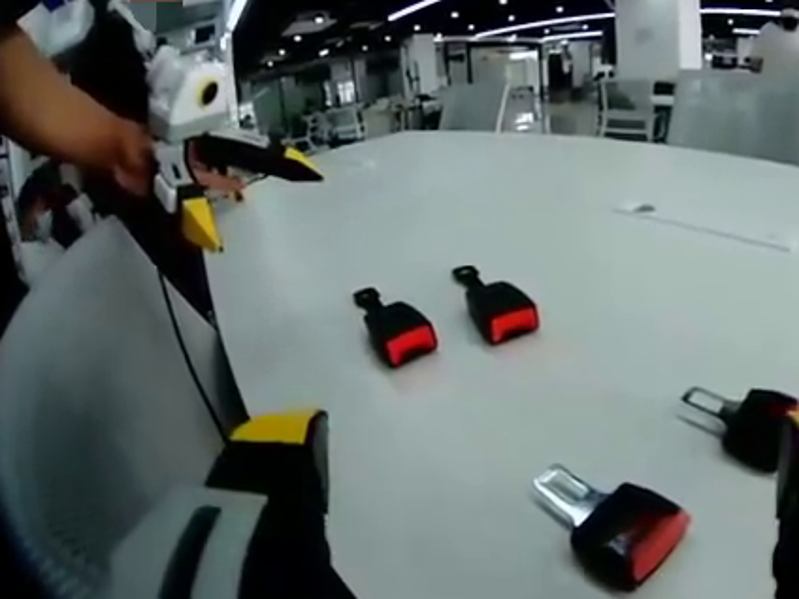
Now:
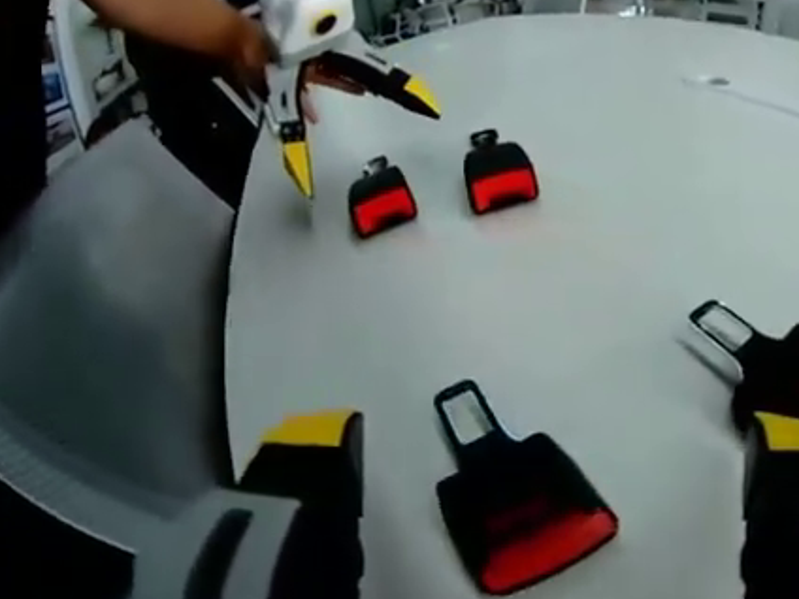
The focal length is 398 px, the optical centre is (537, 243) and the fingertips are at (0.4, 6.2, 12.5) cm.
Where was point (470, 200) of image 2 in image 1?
[481, 332]
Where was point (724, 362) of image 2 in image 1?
[712, 423]
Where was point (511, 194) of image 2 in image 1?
[518, 328]
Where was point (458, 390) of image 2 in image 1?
[550, 472]
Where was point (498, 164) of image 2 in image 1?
[505, 304]
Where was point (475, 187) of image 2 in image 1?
[491, 323]
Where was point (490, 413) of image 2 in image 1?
[581, 481]
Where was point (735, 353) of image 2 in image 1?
[719, 415]
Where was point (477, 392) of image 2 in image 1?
[565, 470]
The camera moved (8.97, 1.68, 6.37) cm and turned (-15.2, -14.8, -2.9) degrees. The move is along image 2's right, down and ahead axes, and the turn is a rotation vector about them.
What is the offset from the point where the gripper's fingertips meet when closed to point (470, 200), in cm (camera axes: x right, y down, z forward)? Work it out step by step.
Same point in image 1: (481, 332)
Lens distortion: small
With the camera's turn undone = (481, 332) rotated by (15.2, 14.8, 2.9) degrees = (583, 224)
Parallax in x = 583 − 470 = 113 px
Pixels from centre = 583 − 537 = 46 px
Depth = (focal length × move right − pixels from centre × move ahead) ÷ parallax = (398 × 8.97 − 46 × 6.37) ÷ 113 = (3570.06 − 293.02) ÷ 113 = 3277.04 ÷ 113 = 29.0 cm
Right of the camera = (x − centre x) × depth ÷ focal length = (470 − 537) × 29.0 ÷ 398 = -4.9 cm
Down from the camera = (y − centre y) × depth ÷ focal length = (200 − 243) × 29.0 ÷ 398 = -3.1 cm
From the fingertips = (right, down, depth) − fingertips = (-4.9, -3.1, 29.0) − (0.4, 6.2, 12.5) = (-5.3, -9.3, 16.5) cm
Would closing now pinch that exact spot? no
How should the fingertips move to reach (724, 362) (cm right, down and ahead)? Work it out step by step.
Same point in image 1: (712, 423)
Lens distortion: too large to triangulate
Estimated depth ≈ 16.2 cm
Right of the camera ≈ 8.6 cm
Down from the camera ≈ 5.4 cm
From the fingertips = (right, down, depth) − fingertips = (8.6, 5.4, 16.2) − (0.4, 6.2, 12.5) = (8.2, -0.8, 3.7) cm
Would closing now pinch that exact spot? no
